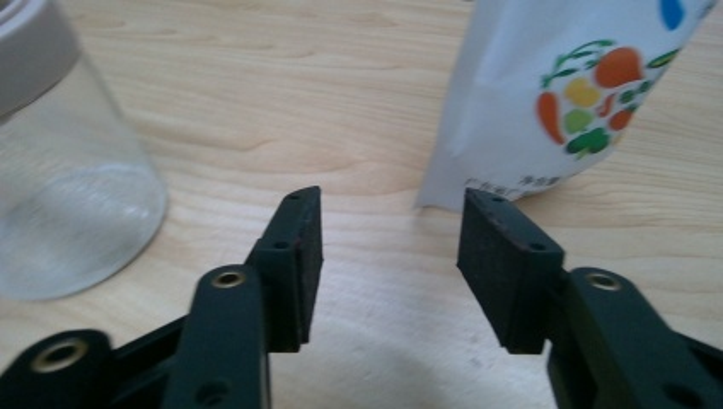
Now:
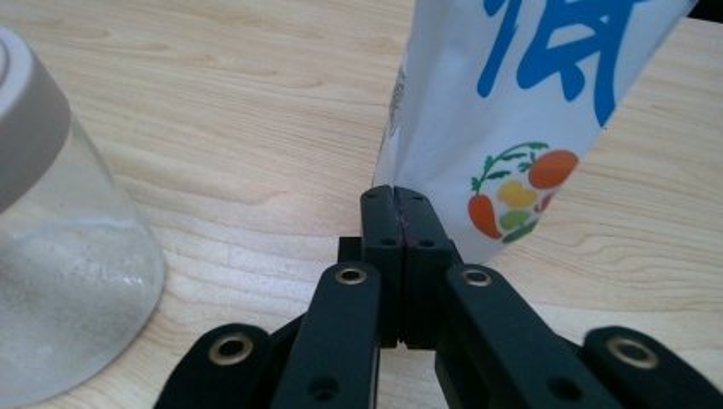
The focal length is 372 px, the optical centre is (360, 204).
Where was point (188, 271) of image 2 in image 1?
[187, 203]
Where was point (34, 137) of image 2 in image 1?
[49, 47]
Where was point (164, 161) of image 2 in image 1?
[170, 120]
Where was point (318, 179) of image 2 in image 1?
[304, 129]
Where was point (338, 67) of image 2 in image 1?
[329, 39]
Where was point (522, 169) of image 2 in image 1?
moved
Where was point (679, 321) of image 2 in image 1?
[637, 234]
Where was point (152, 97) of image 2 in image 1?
[161, 72]
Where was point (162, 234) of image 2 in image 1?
[167, 175]
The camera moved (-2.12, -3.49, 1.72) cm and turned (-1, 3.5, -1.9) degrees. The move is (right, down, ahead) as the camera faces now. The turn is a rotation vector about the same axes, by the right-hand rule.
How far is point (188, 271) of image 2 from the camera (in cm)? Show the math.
Same point in image 1: (187, 203)
Lens distortion: small
With the camera's turn undone = (187, 203) rotated by (1, -3.5, 1.9) degrees = (159, 190)
Parallax in y = 190 - 271 = -81 px
Pixels from centre = 190 - 204 = -14 px
Depth = (focal length * move down - pixels from centre * move ahead) / parallax = (372 * (-3.49) - (-14) * 1.72) / (-81) = (-1298.28 - (-24.08)) / (-81) = -1274.2 / (-81) = 15.7 cm
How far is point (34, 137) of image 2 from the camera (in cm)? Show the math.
Same point in image 1: (49, 47)
Lens distortion: small
With the camera's turn undone = (49, 47) rotated by (1, -3.5, 1.9) degrees = (11, 19)
Parallax in y = 19 - 137 = -118 px
Pixels from centre = 19 - 204 = -185 px
Depth = (focal length * move down - pixels from centre * move ahead) / parallax = (372 * (-3.49) - (-185) * 1.72) / (-118) = (-1298.28 - (-318.2)) / (-118) = -980.08 / (-118) = 8.3 cm
